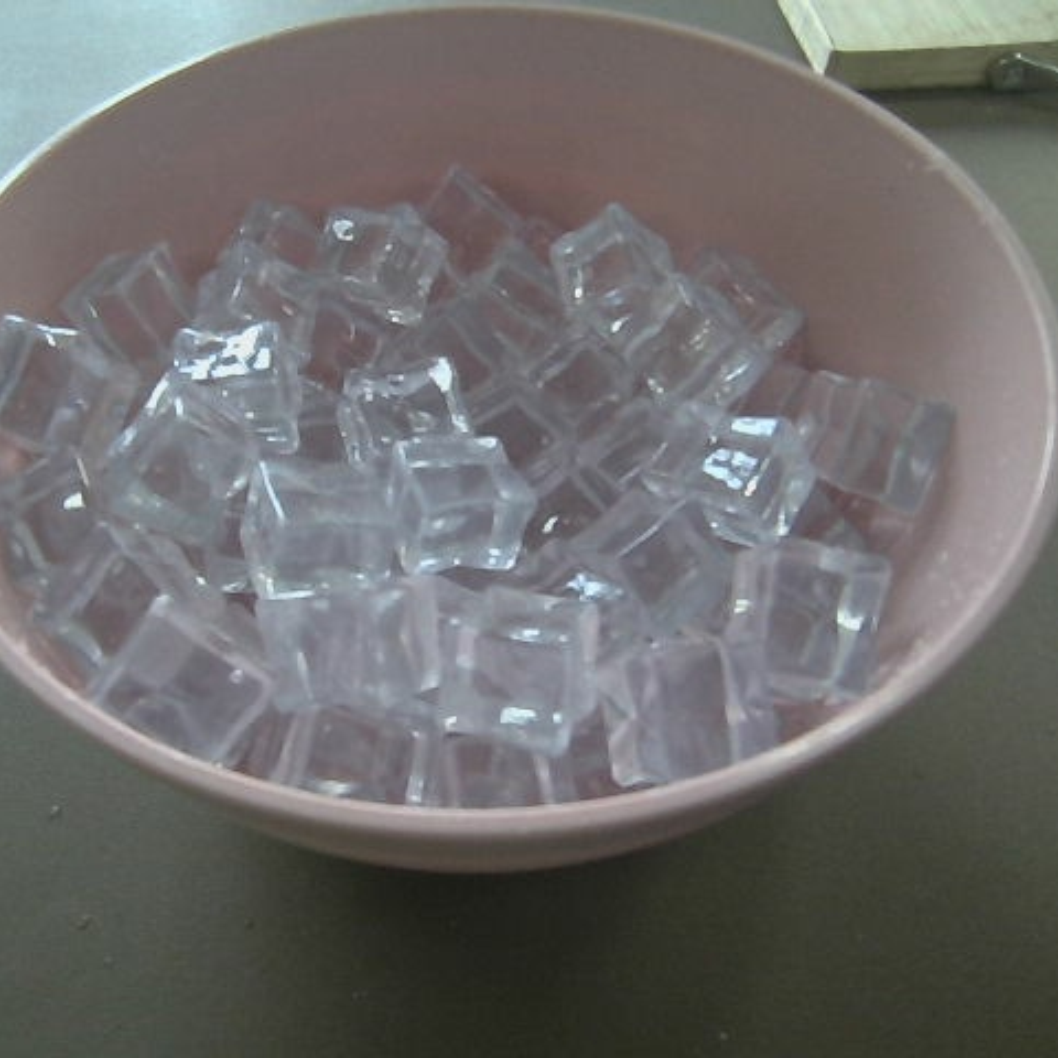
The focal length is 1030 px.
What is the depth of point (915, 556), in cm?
18.9
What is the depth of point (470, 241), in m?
0.250
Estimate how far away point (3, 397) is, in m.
0.190
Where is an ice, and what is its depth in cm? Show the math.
Pixel: (461, 505)
Edge pixels: (391, 504), (534, 504)
Size in the image = 534 - 391 = 143 px
True size ~ 2.9 cm
Distance from the camera = focal length * true size / size in the image = 1030 * 2.9 / 143 = 20.9 cm
